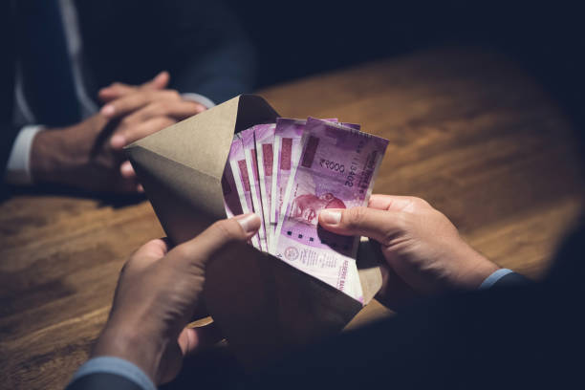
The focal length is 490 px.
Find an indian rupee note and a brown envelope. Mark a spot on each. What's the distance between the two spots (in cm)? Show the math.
Indian rupee note: pixel (323, 188), depth ≈ 39.4 cm
Brown envelope: pixel (237, 270), depth ≈ 34.9 cm
Gap in the image plane ≈ 8.7 cm
Depth gap = 39.4 - 34.9 = 4.5 cm
Straight-line distance = √(gap in the image plane² + depth gap²) = √(8.7² + 4.5²) = 9.8 cm
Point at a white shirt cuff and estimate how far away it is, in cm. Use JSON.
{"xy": [21, 157], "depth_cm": 54.2}
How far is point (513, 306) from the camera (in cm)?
26.2
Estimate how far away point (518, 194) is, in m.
0.52
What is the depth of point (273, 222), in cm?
38.1
